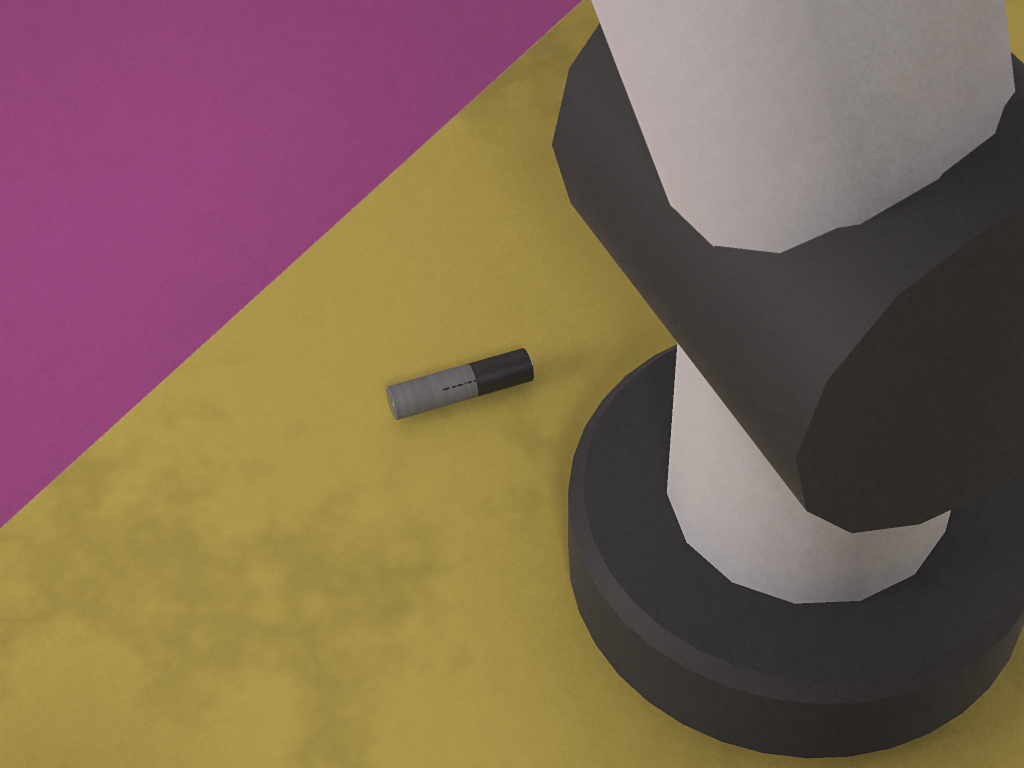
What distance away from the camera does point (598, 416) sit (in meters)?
0.498

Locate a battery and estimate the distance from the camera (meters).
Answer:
(460,383), 0.539 meters

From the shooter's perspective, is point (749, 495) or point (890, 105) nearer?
point (890, 105)

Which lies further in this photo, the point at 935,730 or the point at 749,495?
the point at 935,730

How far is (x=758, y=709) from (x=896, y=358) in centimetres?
13.1

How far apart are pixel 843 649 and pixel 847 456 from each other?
0.095 meters

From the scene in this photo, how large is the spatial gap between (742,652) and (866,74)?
0.180 metres

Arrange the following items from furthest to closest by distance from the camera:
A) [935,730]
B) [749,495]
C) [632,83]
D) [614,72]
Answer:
1. [935,730]
2. [749,495]
3. [614,72]
4. [632,83]

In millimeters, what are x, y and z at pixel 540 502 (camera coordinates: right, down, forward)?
(8, 34, 521)

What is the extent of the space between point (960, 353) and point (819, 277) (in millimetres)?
36

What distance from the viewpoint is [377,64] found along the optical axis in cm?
183.8

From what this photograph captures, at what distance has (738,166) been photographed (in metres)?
0.335

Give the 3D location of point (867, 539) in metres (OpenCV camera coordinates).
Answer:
(0.086, 0.038, 0.435)

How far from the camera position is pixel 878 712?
447 millimetres

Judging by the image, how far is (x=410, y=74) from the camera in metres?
1.826

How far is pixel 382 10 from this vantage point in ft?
6.216

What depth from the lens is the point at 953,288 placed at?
34.2 centimetres

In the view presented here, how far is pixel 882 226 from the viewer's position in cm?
34.2
